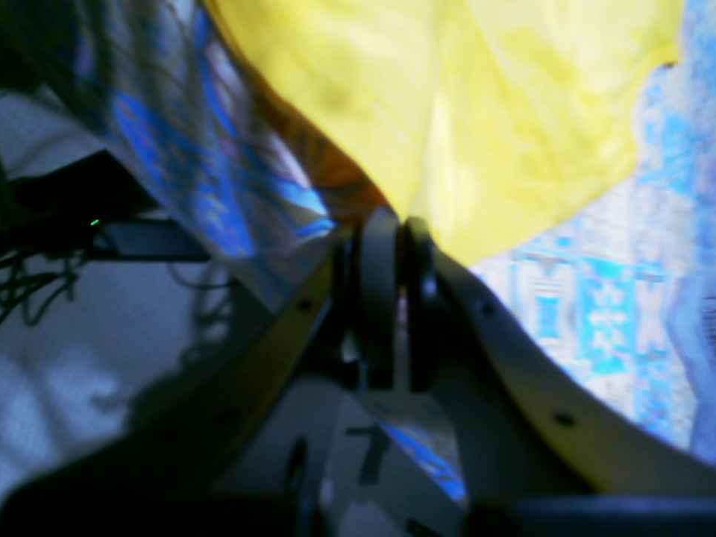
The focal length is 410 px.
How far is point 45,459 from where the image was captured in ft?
2.30

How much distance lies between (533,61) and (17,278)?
0.82 meters

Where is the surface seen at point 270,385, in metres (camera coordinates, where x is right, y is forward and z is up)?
(-0.013, 0.064, -0.018)

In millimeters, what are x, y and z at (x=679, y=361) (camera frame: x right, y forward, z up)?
(337, 399, -97)

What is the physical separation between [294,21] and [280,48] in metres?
0.01

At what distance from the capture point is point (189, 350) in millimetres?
835

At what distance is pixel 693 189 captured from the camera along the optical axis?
1.533 feet

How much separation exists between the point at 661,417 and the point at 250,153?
427mm

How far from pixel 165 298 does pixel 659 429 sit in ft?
2.63

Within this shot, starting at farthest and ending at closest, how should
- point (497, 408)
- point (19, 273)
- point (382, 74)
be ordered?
point (19, 273) → point (382, 74) → point (497, 408)

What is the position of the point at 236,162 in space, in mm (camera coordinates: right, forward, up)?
(-46, 162, 41)

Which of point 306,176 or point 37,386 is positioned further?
point 37,386

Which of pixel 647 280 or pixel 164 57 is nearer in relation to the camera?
pixel 164 57

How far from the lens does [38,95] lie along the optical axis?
739 millimetres

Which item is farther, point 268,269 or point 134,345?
point 134,345

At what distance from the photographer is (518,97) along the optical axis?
205mm

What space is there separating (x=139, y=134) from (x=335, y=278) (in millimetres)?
118

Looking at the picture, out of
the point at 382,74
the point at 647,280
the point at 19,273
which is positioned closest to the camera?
the point at 382,74

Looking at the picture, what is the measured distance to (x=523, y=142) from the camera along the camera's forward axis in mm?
207

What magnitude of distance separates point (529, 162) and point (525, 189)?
0.01m

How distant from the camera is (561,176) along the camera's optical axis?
0.23m

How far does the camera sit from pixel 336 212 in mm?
158

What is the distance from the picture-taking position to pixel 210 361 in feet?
2.80
